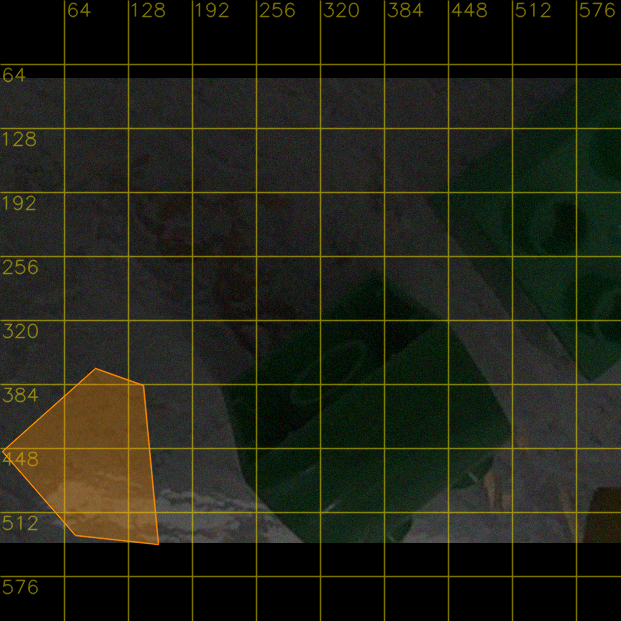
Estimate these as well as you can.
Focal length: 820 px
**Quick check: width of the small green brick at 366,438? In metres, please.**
around 0.031 m

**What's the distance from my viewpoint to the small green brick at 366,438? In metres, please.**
around 0.101 m

